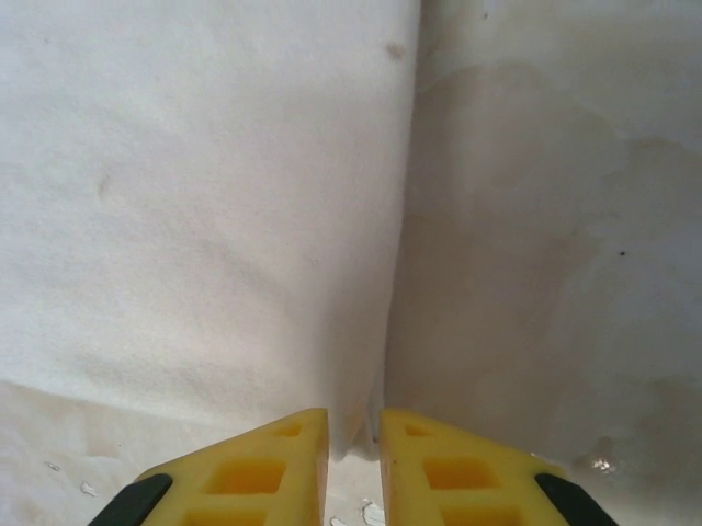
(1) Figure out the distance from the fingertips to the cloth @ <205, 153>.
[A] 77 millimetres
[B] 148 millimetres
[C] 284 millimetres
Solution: A
